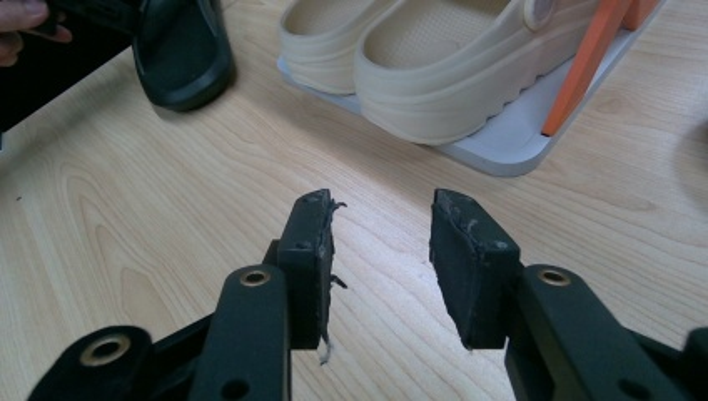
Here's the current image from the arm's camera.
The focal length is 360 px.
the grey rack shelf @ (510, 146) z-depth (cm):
21.1
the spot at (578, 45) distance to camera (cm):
23.5
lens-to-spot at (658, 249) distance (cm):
17.0
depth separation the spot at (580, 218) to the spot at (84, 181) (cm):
13.6
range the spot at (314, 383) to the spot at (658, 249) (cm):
17.6
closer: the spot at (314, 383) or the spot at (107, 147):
spot at (314, 383)
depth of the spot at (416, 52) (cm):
23.5
